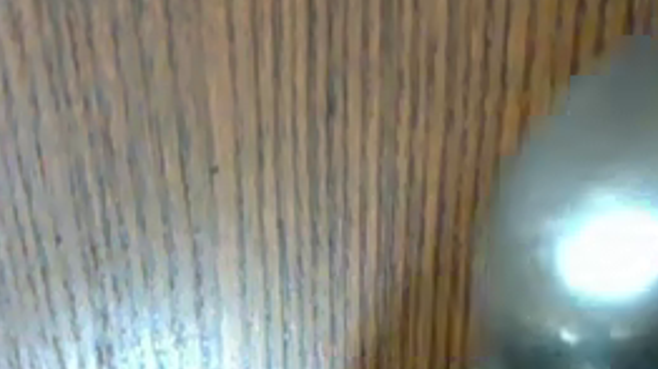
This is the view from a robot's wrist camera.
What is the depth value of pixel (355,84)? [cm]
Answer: 8.4
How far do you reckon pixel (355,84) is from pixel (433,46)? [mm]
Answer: 9
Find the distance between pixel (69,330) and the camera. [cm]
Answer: 10.8
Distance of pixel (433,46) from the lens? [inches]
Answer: 3.2
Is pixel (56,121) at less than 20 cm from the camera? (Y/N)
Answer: Y
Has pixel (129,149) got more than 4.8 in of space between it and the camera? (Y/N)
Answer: N
